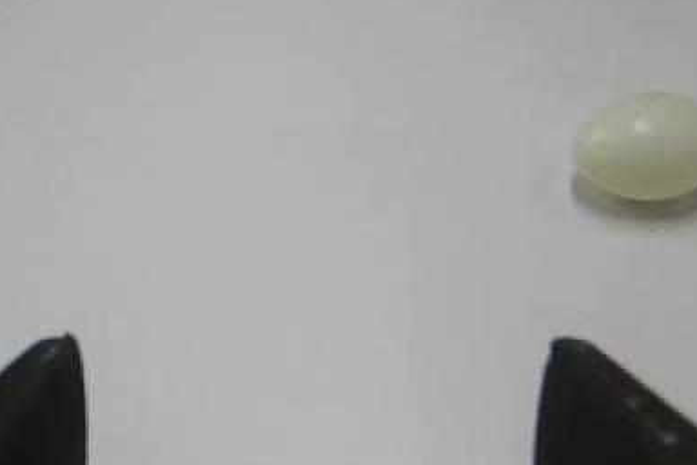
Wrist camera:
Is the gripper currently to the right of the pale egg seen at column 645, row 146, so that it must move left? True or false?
False.
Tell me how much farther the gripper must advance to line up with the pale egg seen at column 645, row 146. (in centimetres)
23.0
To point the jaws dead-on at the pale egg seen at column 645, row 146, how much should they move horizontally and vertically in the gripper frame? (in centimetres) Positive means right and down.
[13.5, 4.3]
